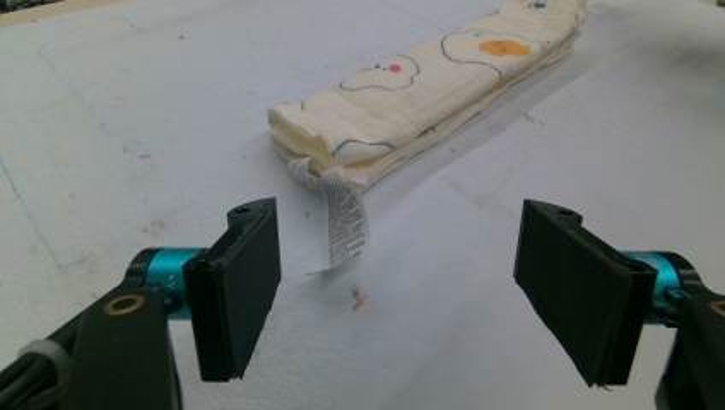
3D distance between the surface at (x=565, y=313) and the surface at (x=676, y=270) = 2.3 centimetres
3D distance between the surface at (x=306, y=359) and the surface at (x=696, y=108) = 36.2 centimetres
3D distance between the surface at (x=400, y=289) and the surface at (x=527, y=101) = 20.0 centimetres
